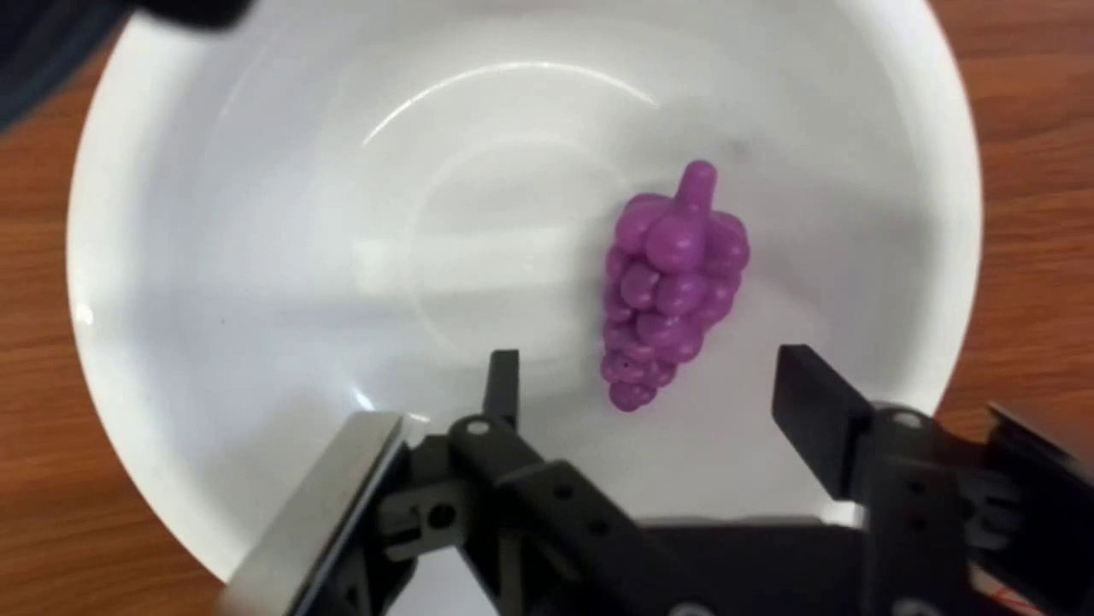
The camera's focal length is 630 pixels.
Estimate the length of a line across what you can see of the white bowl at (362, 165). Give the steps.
True span ≈ 21.7 cm
Edges: (71, 307), (980, 211)
Apparent span = √((980 - 71)² + (307 - 211)²) = 914 px
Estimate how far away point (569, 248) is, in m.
0.217
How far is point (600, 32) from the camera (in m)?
0.169
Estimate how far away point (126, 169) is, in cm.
13.6
